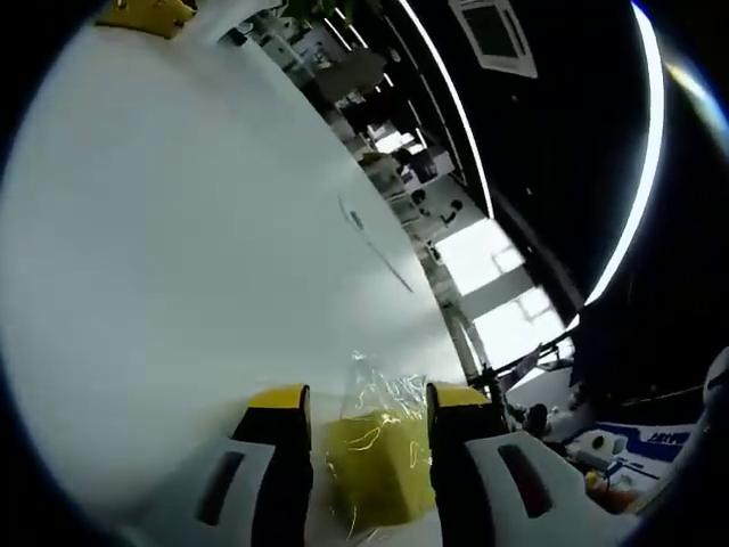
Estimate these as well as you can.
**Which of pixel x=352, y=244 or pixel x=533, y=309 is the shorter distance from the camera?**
pixel x=352, y=244

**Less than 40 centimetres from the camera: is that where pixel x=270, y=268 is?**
yes

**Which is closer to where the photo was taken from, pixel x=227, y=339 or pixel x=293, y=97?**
pixel x=227, y=339

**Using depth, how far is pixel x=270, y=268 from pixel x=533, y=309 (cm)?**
546.2 centimetres

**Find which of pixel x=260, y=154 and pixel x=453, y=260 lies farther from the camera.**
pixel x=453, y=260

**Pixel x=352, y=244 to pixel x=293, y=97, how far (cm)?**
47.9 centimetres

